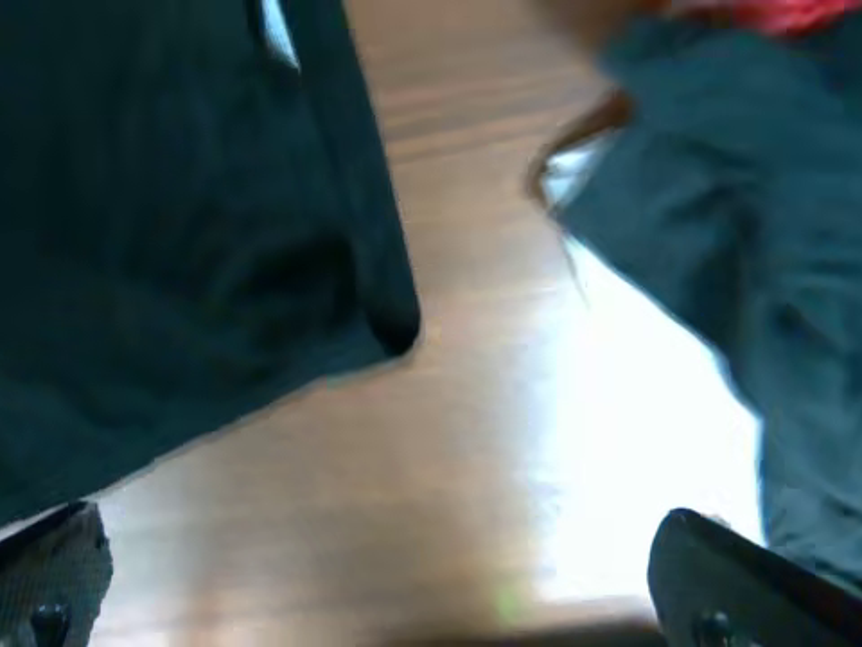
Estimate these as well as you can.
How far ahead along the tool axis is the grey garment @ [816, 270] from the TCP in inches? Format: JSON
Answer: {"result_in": 5.8}
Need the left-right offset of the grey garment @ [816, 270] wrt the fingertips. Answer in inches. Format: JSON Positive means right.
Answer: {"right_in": 6.8}
